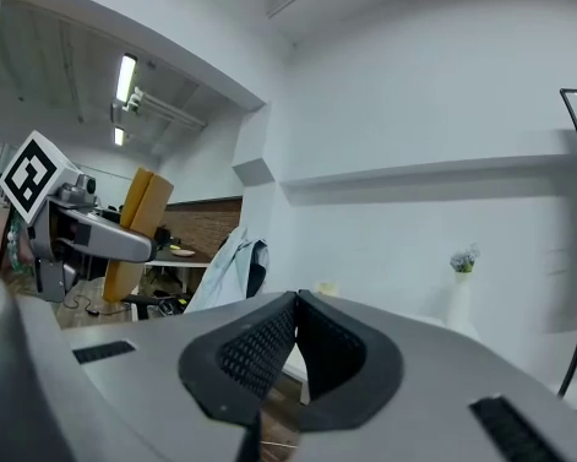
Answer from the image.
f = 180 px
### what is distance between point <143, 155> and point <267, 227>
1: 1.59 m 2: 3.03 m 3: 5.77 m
3: 5.77 m

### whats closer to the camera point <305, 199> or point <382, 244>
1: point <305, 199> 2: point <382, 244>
2: point <382, 244>

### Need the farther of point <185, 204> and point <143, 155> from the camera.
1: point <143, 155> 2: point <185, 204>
1: point <143, 155>

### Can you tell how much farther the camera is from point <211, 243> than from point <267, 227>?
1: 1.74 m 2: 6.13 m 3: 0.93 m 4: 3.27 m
3: 0.93 m

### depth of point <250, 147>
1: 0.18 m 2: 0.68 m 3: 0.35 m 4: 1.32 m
4: 1.32 m

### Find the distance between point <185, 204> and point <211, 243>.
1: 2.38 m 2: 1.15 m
2: 1.15 m

